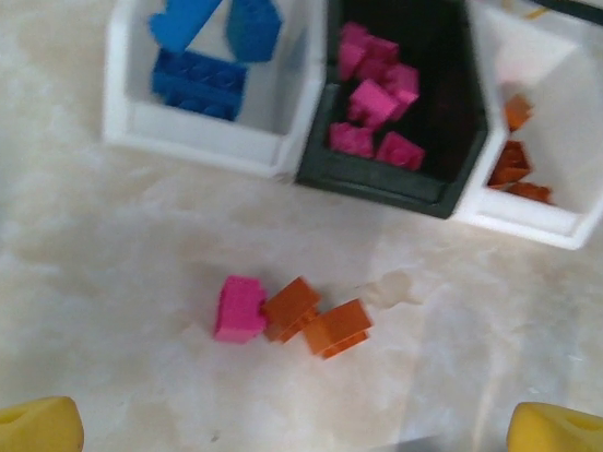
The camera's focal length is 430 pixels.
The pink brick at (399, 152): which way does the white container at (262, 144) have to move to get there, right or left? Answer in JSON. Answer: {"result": "right"}
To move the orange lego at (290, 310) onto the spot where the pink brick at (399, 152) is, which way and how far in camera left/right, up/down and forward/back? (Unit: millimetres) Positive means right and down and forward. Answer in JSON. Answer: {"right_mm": 83, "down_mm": -113, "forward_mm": 83}
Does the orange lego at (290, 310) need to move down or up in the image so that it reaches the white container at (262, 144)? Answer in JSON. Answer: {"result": "up"}
